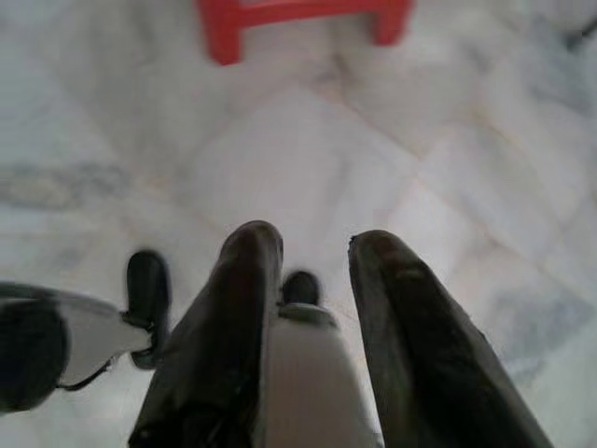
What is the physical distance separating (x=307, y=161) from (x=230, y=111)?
154 millimetres

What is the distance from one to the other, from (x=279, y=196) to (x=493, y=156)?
1.246 feet

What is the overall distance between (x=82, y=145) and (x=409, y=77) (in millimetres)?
567

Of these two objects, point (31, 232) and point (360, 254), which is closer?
point (360, 254)

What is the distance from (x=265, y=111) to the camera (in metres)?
0.633

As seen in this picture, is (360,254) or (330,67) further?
(330,67)

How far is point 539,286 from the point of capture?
649mm

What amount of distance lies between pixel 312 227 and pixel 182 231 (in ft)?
0.722

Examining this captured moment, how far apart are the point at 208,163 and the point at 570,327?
2.267 ft

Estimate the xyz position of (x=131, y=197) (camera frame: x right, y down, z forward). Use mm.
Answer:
(-275, -35, 630)

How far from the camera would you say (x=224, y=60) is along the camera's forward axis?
0.618 meters

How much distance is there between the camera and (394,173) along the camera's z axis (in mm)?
639

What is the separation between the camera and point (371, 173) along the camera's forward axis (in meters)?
0.638

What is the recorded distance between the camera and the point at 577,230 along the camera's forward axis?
0.651 m

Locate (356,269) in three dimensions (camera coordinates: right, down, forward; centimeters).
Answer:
(1.6, 1.3, 9.6)

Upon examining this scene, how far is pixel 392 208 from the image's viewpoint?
64.0cm

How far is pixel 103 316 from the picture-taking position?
408 mm

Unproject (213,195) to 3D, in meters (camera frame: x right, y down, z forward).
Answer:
(-0.138, -0.039, 0.631)

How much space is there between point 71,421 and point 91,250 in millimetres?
292

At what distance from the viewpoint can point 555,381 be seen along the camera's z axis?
25.55 inches
